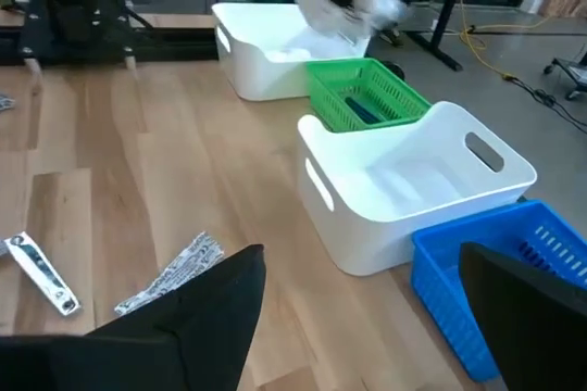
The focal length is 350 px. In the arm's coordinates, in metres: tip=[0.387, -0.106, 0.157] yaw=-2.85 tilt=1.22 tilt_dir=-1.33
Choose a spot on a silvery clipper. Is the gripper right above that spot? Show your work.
Silvery clipper: pixel (35, 270)
Going straight down, the gripper lands: below the picture
Offset right in the picture ≈ -0.204 m
Offset up in the picture ≈ 0.079 m
Picture right, in the arm's axes = (cos(yaw), sin(yaw)) = (cos(-2.85), sin(-2.85)) = (-0.958, -0.287)
Picture up, in the arm's axes = (-sin(yaw), cos(yaw)) = (0.287, -0.958)
Move = offset right * picture right + offset up * picture up = -0.204 * (-0.958, -0.287) + 0.079 * (0.287, -0.958) = (0.218, -0.017) m
Goal = tip + move = (0.387, -0.106) + (0.218, -0.017) = (0.605, -0.123) m
Distance to move = sqrt(0.218^2 + (-0.017)^2) = 0.219 m
Lined up (within 0.02 m)? 0.219 >= 0.02, so no
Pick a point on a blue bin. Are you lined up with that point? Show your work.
Blue bin: pixel (499, 234)
Going straight down, the gripper lands: below the picture
Offset right in the picture ≈ 0.162 m
Offset up in the picture ≈ 0.152 m
Picture right, in the arm's axes = (cos(yaw), sin(yaw)) = (cos(-2.85), sin(-2.85)) = (-0.958, -0.287)
Picture up, in the arm's axes = (-sin(yaw), cos(yaw)) = (0.287, -0.958)
Move = offset right * picture right + offset up * picture up = 0.162 * (-0.958, -0.287) + 0.152 * (0.287, -0.958) = (-0.112, -0.192) m
Goal = tip + move = (0.387, -0.106) + (-0.112, -0.192) = (0.275, -0.298) m
Distance to move = sqrt((-0.112)^2 + (-0.192)^2) = 0.222 m
Lined up (within 0.02 m)? 0.222 >= 0.02, so no
